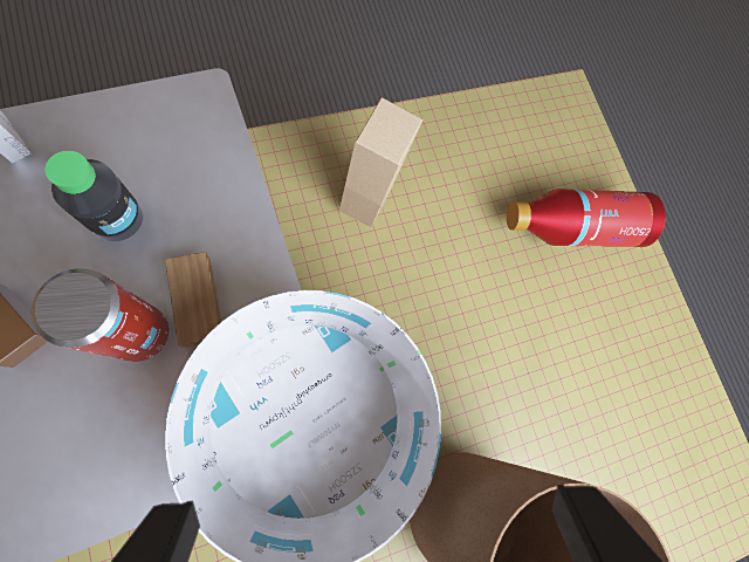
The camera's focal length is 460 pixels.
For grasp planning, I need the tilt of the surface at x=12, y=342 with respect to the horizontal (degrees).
1°
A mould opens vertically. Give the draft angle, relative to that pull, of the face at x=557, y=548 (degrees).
1°
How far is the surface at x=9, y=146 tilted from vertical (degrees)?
0°
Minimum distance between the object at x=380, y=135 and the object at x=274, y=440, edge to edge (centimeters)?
10.5 cm
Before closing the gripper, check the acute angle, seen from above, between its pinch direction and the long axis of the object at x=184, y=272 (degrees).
78°
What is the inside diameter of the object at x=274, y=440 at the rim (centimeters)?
19.2 cm
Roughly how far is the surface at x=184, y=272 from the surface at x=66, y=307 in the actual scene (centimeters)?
13.1 cm
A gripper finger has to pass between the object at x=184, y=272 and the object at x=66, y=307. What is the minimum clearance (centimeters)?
0.9 cm
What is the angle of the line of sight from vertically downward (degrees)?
17°
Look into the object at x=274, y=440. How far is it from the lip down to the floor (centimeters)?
10.6 cm
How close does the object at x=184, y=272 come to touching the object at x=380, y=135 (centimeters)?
13.9 cm
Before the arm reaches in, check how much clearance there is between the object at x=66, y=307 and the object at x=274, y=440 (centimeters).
5.0 cm
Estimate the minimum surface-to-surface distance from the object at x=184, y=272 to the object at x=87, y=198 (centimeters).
4.7 cm
